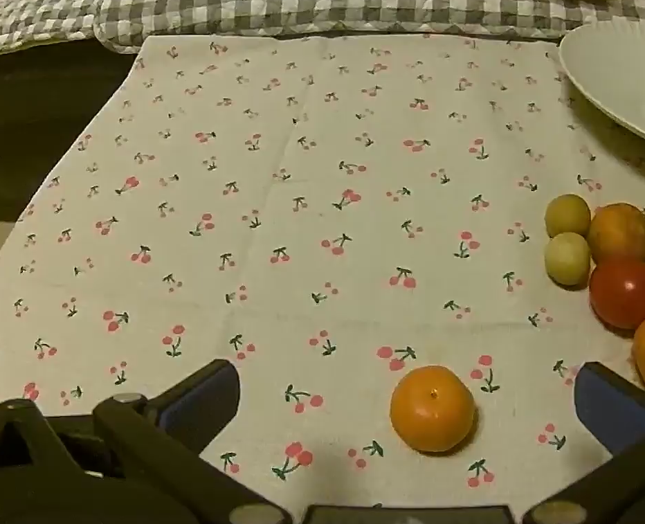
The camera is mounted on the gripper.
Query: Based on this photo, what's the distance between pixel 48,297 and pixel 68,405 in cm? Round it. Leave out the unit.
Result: 8
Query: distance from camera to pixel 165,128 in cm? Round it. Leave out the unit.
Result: 38
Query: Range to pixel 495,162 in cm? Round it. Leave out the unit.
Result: 31
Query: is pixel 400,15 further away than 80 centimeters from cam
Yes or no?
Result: No.
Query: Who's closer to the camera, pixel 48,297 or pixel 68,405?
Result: pixel 68,405
